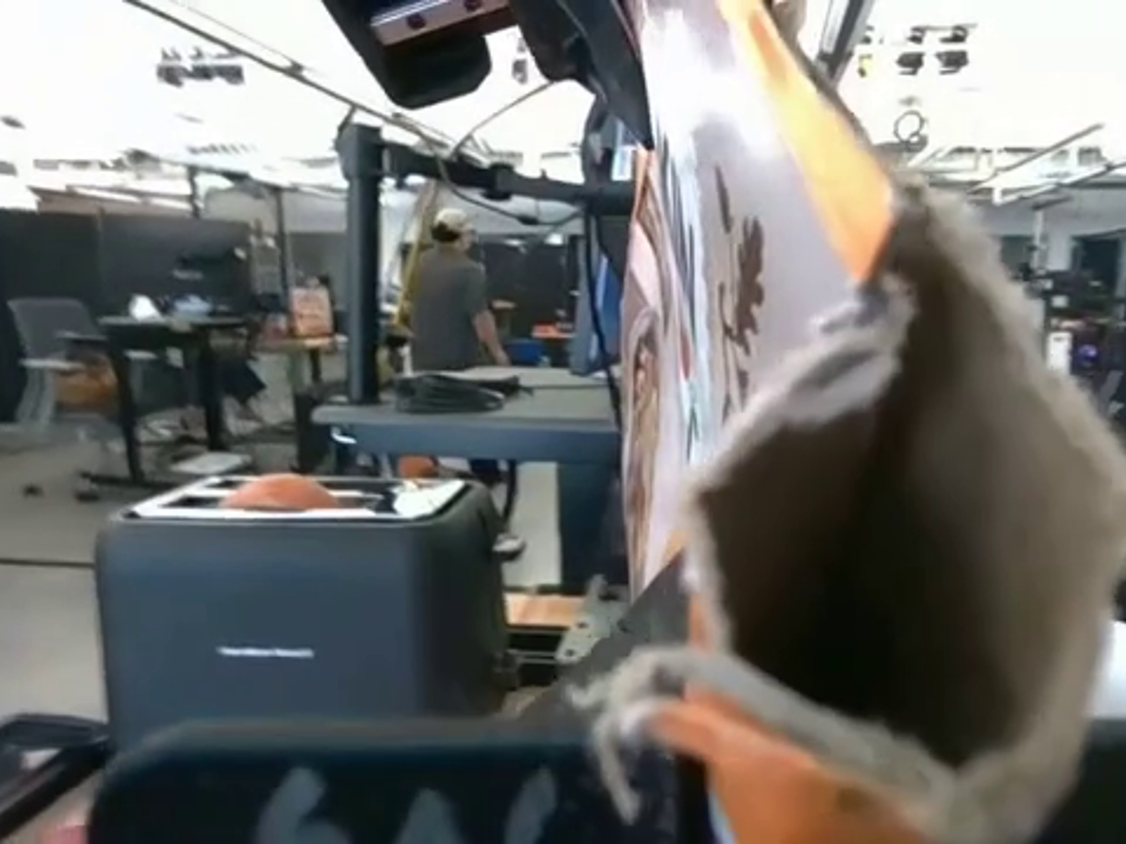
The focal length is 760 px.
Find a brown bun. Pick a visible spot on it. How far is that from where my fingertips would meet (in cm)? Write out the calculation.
Where the fingertips would meet: pixel (743, 561), depth ≈ 11.0 cm
Brown bun: pixel (280, 493), depth ≈ 49.9 cm
Forward = object depth − fingertip depth = 49.9 − 11.0 = 38.9 cm
Right of the fingertips ≈ -26.9 cm
Down from the fingertips ≈ 2.3 cm
Straight-line distance = √(forward² + right² + down²) = √(38.9² + (-26.9)² + 2.3²) = 47.4 cm
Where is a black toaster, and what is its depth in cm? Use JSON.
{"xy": [292, 610], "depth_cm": 46.3}
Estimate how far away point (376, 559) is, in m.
0.461
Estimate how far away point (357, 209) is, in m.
1.097
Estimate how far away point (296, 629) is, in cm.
46.4
